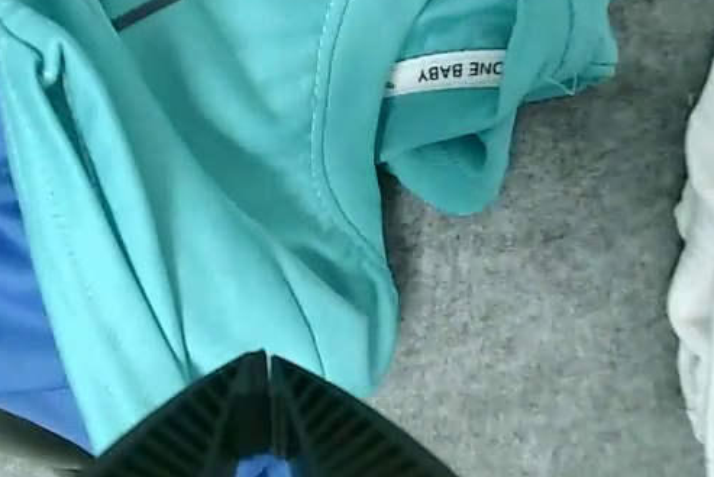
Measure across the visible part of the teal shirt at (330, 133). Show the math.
Actual size ≈ 14.7 cm
Opposite edges: (18, 192), (587, 85)
Size in the image = √((587 − 18)² + (192 − 85)²) = 579 px
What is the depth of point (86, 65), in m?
0.11
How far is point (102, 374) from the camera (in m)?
0.16
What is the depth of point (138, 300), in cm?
14.9
